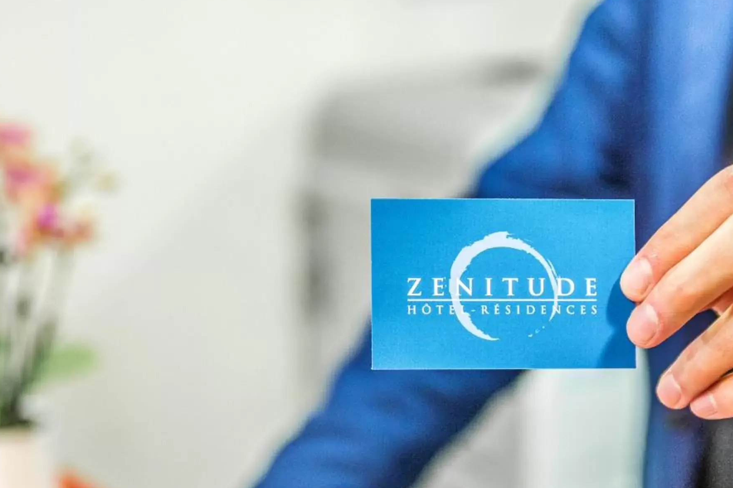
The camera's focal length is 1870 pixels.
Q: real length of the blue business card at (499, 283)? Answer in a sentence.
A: Judging from the image, the blue business card at (499, 283) is about 8.6 cm long.
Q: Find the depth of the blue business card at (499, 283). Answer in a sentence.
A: The estimated depth of the blue business card at (499, 283) from the camera is 66.1 cm.
